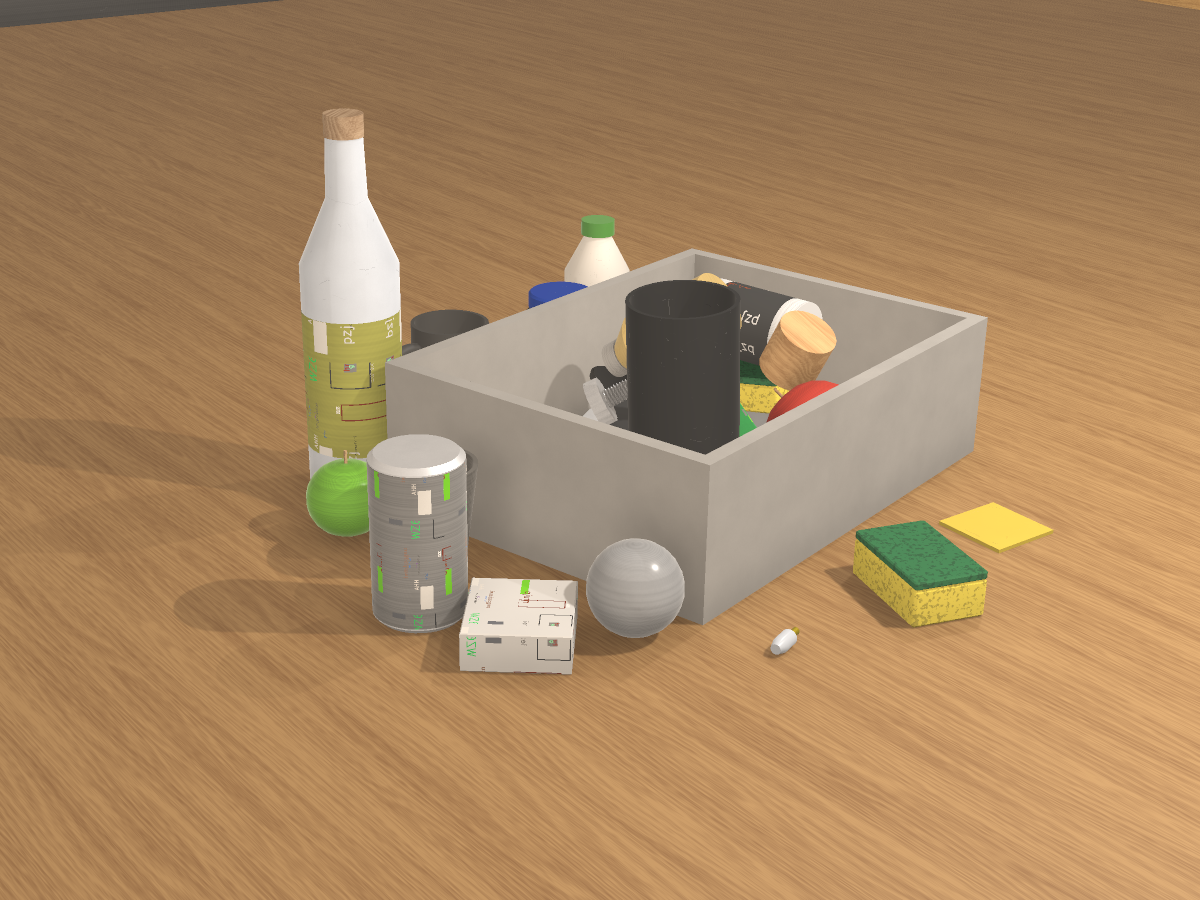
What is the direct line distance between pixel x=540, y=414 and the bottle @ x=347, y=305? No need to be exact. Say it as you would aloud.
Eighteen centimetres.
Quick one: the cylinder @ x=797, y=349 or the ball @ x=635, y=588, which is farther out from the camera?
The cylinder.
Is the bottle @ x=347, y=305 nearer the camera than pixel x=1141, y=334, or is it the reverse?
The bottle @ x=347, y=305.
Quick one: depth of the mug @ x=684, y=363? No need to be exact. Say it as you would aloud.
One hundred twenty-five centimetres.
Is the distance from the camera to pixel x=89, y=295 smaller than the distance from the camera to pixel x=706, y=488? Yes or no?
No.
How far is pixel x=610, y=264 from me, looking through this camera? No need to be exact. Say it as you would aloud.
One hundred fifty-seven centimetres.
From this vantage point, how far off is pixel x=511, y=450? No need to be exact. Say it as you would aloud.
One hundred twenty-seven centimetres.
